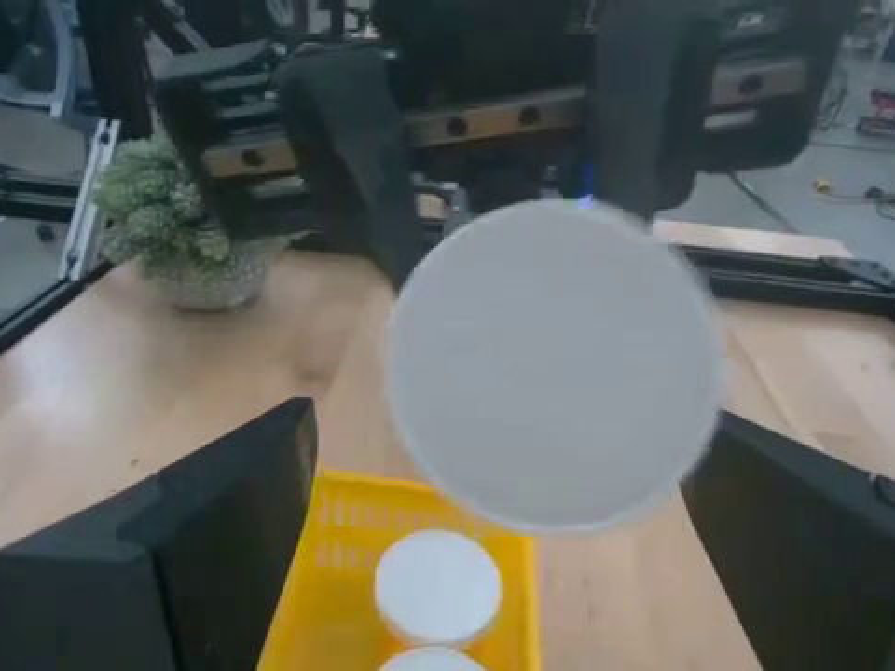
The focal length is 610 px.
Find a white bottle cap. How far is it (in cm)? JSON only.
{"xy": [558, 351], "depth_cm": 7.0}
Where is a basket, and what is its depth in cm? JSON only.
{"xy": [329, 636], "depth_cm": 25.9}
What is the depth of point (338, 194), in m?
0.150
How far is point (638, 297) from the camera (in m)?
0.069
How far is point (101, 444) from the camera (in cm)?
34.6
